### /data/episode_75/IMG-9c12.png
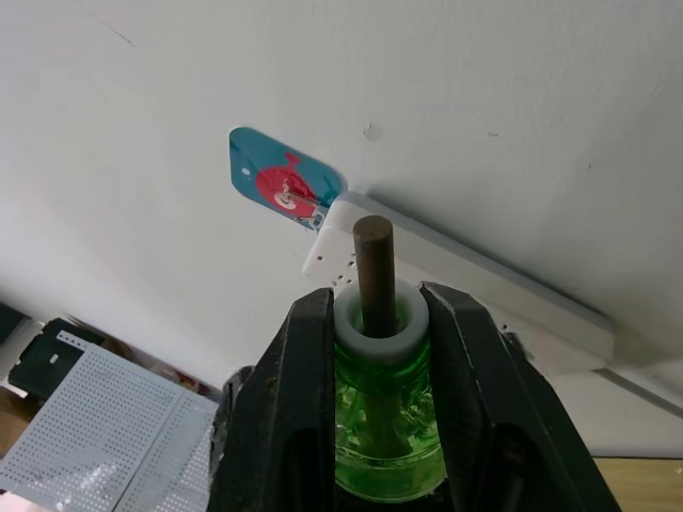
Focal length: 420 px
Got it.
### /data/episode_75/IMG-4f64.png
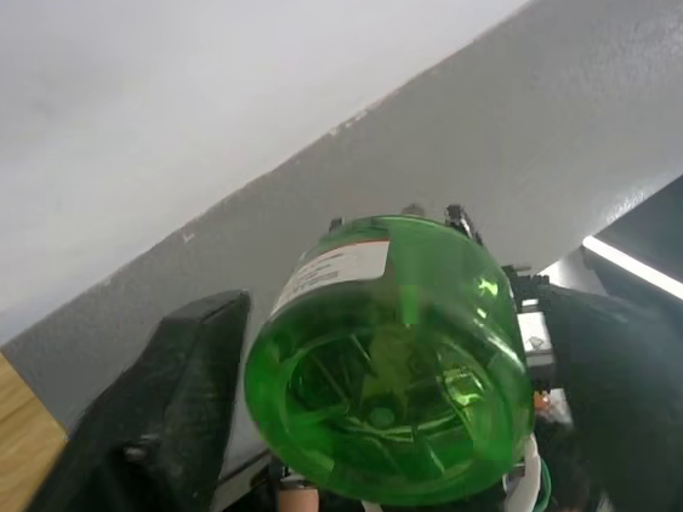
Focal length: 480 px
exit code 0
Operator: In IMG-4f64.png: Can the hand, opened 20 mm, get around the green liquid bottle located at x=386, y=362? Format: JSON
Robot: {"result": false}
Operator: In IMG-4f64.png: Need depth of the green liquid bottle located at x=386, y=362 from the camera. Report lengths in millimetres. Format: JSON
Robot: {"result_mm": 80}
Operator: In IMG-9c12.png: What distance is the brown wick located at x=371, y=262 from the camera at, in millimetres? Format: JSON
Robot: {"result_mm": 79}
